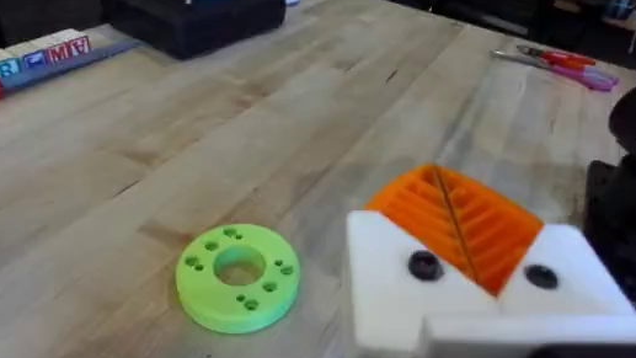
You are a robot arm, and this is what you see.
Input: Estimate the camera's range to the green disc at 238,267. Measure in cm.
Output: About 34.6 centimeters from the camera.
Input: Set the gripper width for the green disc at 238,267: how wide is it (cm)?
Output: Close to 8.5 centimeters.
